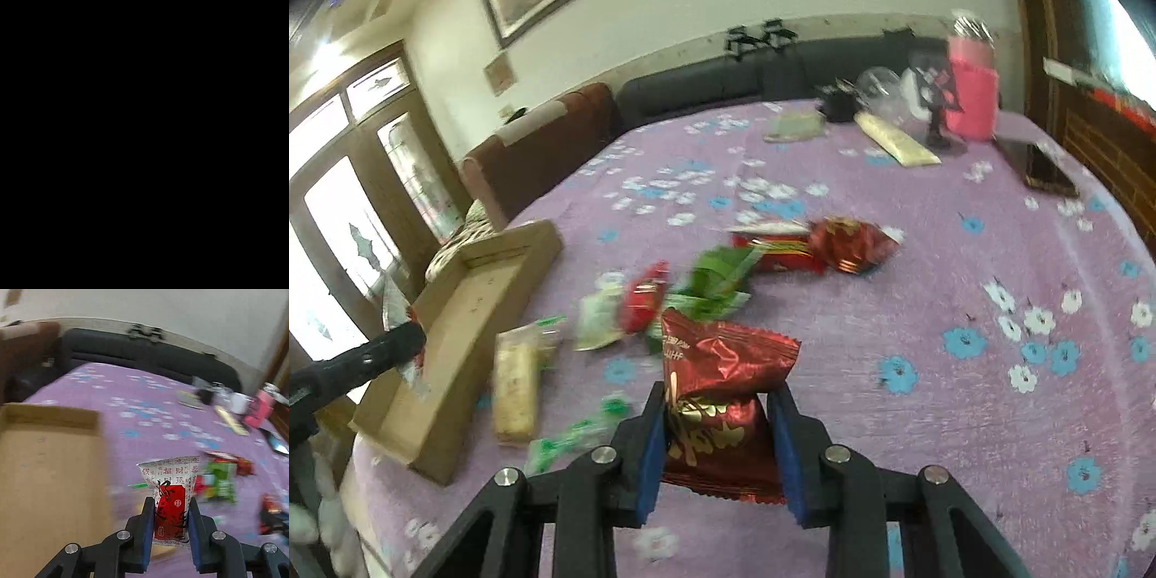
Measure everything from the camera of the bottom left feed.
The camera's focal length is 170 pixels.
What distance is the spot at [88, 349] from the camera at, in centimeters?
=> 138.2 centimeters.
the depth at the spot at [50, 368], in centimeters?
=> 126.9 centimeters.
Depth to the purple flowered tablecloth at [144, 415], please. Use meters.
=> 0.414 meters.
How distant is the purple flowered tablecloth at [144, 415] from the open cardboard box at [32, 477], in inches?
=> 11.2 inches.
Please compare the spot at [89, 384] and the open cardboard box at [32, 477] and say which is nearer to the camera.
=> The open cardboard box at [32, 477].
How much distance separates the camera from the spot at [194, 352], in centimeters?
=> 151.5 centimeters.
